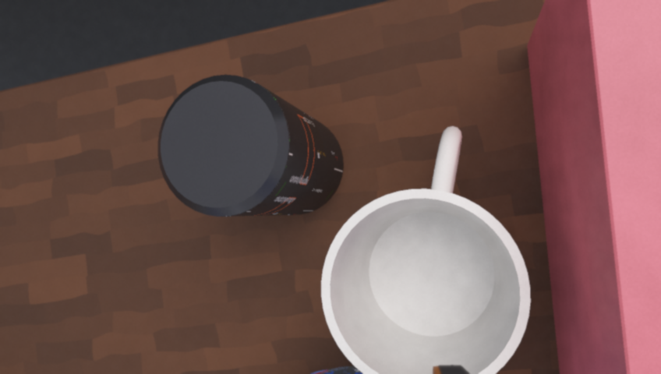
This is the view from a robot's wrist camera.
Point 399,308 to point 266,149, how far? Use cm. 15
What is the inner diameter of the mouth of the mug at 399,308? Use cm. 9
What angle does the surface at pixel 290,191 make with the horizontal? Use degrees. 90
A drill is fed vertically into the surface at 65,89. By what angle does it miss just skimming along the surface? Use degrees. 90
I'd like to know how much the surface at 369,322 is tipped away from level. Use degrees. 84
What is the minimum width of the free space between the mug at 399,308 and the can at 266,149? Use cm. 3
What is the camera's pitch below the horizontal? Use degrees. 76
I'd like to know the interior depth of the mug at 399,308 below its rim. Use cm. 8
